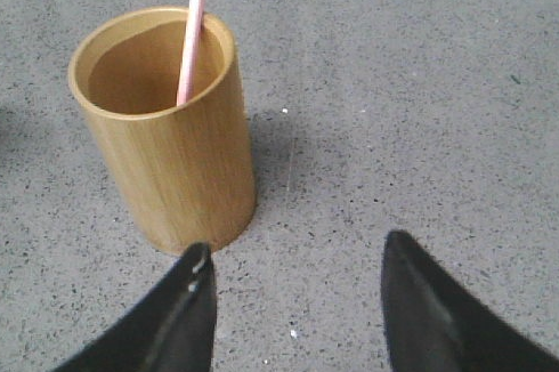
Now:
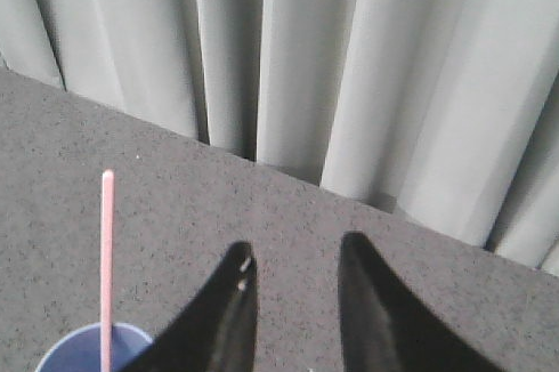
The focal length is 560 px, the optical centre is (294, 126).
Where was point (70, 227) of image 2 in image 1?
out of view
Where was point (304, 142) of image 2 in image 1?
out of view
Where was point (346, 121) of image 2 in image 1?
out of view
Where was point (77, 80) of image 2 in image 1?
out of view
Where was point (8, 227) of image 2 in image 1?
out of view
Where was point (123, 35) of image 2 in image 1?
out of view
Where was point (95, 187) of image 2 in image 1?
out of view
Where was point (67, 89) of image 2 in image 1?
out of view
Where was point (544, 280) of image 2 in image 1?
out of view
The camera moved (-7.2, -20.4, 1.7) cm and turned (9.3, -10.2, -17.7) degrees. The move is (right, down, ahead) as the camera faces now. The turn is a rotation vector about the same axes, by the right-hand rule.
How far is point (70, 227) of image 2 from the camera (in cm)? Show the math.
In image 1: out of view, so can't triangulate
Depth ≈ 56.3 cm
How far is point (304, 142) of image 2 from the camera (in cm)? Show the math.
In image 1: out of view, so can't triangulate
Depth ≈ 65.2 cm
